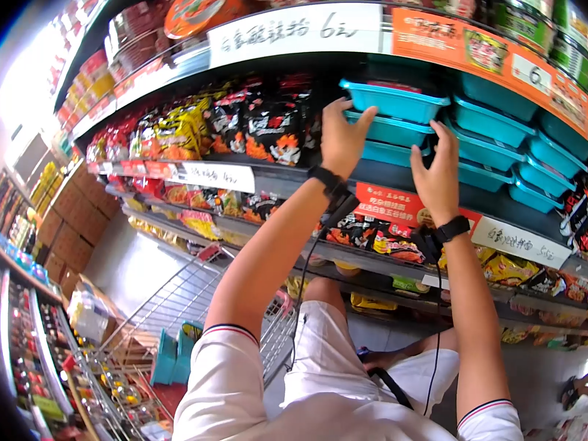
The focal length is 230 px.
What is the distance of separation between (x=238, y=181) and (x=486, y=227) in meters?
0.547

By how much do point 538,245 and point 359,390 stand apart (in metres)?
0.552

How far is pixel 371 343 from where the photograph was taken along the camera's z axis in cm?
101.8

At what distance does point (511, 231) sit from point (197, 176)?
0.767m

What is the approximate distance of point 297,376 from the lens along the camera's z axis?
0.516 metres

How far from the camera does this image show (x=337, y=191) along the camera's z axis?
314 millimetres

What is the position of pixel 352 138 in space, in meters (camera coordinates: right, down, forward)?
(0.086, -0.128, 0.324)

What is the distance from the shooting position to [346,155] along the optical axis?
32.0cm

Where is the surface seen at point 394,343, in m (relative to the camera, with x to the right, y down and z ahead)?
(0.510, 0.636, 0.965)

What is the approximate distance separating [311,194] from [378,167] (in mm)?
214

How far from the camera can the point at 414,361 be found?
52.8cm

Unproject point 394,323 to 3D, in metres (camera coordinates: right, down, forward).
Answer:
(0.483, 0.501, 0.946)

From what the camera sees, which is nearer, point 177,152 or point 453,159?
point 453,159

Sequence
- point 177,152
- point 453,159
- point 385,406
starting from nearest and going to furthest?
point 453,159
point 385,406
point 177,152

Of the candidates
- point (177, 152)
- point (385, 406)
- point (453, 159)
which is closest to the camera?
point (453, 159)

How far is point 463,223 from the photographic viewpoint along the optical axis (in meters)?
0.279

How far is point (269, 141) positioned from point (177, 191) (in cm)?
62.4

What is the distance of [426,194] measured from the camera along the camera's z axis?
0.983 ft

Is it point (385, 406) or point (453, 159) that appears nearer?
point (453, 159)

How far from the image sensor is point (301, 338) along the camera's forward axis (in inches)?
23.33

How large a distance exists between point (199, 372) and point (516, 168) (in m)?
0.658

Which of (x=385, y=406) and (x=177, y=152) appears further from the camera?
(x=177, y=152)

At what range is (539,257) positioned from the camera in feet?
0.845
